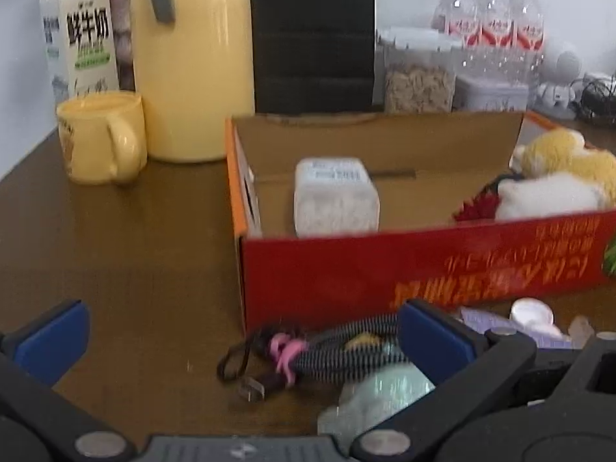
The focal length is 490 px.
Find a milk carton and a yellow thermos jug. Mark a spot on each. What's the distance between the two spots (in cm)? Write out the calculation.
Milk carton: pixel (76, 2), depth ≈ 55.0 cm
Yellow thermos jug: pixel (191, 8), depth ≈ 48.1 cm
Offset across the image ≈ 16.0 cm
Depth offset = 55.0 − 48.1 = 6.9 cm
Distance = √(offset across the image² + depth offset²) = √(16.0² + 6.9²) = 17.4 cm
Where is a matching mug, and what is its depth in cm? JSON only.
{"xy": [101, 128], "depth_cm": 47.5}
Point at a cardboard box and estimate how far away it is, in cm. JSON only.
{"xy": [427, 163], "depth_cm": 48.9}
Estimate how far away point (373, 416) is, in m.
0.172
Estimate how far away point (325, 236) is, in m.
0.251
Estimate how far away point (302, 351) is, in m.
0.230
